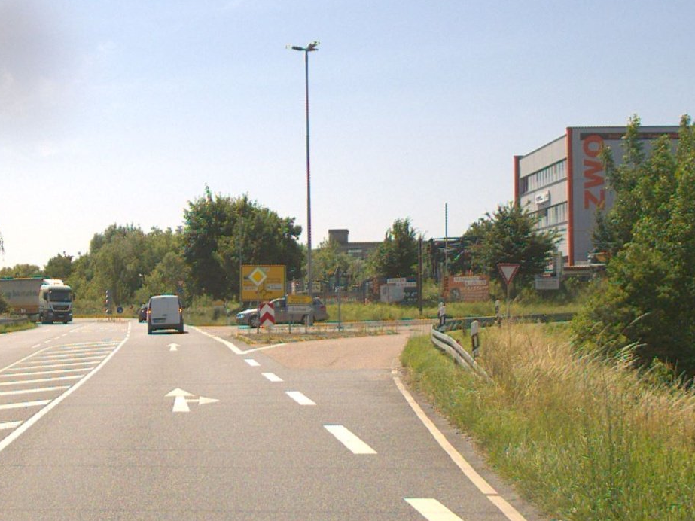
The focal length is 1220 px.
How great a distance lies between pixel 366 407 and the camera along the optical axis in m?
17.6

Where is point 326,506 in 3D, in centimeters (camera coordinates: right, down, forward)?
(-16, 178, 924)

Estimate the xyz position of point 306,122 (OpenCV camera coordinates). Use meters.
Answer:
(-2.00, -6.46, 60.06)

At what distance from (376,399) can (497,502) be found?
30.5 feet

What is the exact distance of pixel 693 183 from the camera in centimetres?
4477

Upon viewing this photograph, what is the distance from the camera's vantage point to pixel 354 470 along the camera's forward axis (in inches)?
450

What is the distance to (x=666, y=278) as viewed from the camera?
143ft

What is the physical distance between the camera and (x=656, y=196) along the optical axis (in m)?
45.9

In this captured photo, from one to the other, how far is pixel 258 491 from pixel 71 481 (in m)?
1.71

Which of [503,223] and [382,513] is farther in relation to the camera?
[503,223]

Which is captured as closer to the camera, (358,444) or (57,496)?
(57,496)

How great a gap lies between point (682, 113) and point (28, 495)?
1696 inches

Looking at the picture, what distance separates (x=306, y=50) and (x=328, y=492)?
51.6 metres

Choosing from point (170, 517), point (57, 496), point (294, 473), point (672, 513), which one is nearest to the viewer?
point (672, 513)

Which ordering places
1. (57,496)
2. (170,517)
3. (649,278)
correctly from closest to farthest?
(170,517)
(57,496)
(649,278)

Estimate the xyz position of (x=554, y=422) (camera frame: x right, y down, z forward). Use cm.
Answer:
(212, 160, 1281)

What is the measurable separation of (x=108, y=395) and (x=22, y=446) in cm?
715

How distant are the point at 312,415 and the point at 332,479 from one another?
5.82 meters

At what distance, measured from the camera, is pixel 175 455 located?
40.3ft

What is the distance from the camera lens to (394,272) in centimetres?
7986

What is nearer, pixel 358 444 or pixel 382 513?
pixel 382 513

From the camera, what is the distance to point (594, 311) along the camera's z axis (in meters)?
42.9

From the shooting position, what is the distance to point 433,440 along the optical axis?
44.7 ft
